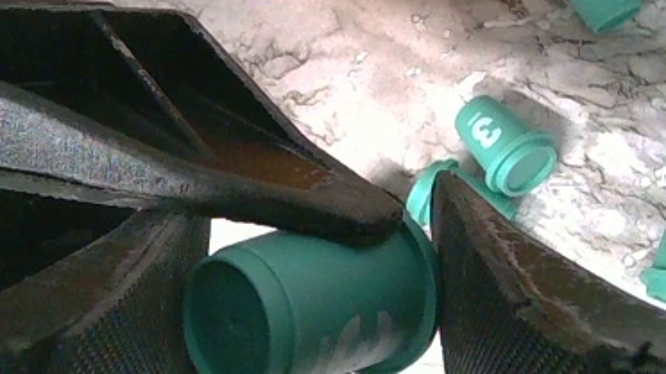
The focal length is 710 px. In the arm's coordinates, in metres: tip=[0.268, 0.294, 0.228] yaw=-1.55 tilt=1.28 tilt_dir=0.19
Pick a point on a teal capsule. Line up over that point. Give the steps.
Teal capsule: pixel (326, 324)
Where the gripper would land: (302, 194)
Offset right in the image: about 0.015 m
Offset up in the image: about -0.027 m
Image right, in the arm's axes = (cos(yaw), sin(yaw)) = (cos(-1.55), sin(-1.55)) = (0.021, -1.000)
Image up, in the arm's axes = (-sin(yaw), cos(yaw)) = (1.000, 0.021)
Move = offset right * image right + offset up * image up = 0.015 * (0.021, -1.000) + (-0.027) * (1.000, 0.021) = (-0.027, -0.016) m
Target = tip + move = (0.268, 0.294) + (-0.027, -0.016) = (0.241, 0.278) m
Distance to move = sqrt((-0.027)^2 + (-0.016)^2) = 0.031 m
Already lined up (within 0.02 m)? 0.031 >= 0.02, so no
